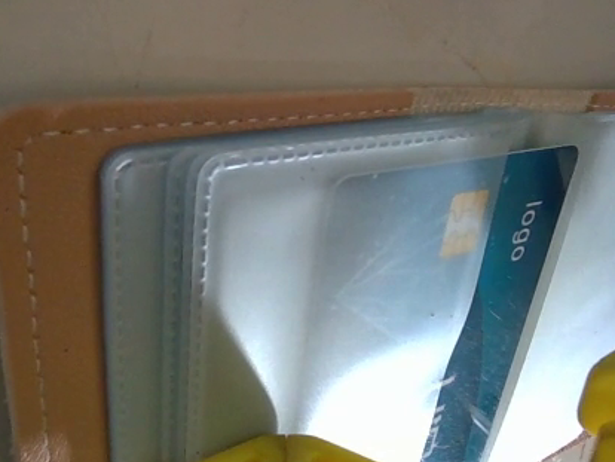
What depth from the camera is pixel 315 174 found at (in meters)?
0.08

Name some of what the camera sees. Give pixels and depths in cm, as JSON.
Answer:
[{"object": "blue card", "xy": [514, 294], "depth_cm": 11.8}, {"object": "card holder", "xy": [39, 339], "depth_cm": 6.7}]

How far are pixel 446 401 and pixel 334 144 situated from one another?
0.218 ft

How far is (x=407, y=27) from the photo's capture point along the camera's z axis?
0.280 feet

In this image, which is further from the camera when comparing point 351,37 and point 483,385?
point 483,385

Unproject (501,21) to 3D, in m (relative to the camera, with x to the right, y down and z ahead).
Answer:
(0.031, -0.033, 0.095)

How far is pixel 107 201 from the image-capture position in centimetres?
6.4

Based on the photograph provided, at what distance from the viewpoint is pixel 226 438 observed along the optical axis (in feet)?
0.28

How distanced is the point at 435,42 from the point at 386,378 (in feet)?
0.19

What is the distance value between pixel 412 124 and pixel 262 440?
5.2 centimetres

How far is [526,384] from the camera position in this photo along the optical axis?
5.42 inches

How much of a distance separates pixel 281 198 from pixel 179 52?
2.1cm

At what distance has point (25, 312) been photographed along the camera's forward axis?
0.213ft

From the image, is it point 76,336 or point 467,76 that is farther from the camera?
point 467,76

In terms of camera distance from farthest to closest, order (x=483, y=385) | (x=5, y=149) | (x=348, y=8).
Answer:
1. (x=483, y=385)
2. (x=348, y=8)
3. (x=5, y=149)

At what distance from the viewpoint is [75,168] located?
0.06m

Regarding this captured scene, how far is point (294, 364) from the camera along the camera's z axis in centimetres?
8.8

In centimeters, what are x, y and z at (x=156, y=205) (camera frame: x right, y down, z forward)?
(-1.8, -0.3, 6.8)
